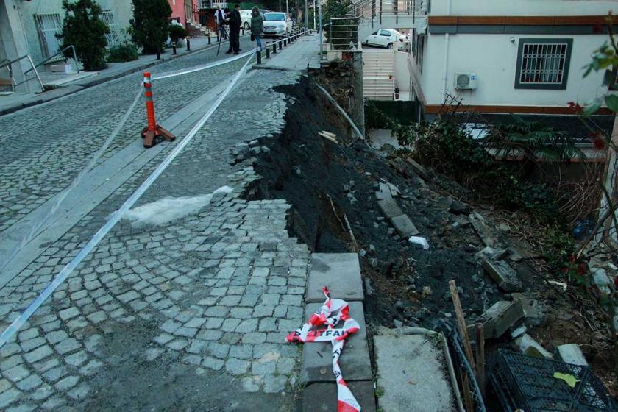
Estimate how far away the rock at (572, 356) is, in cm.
548.8
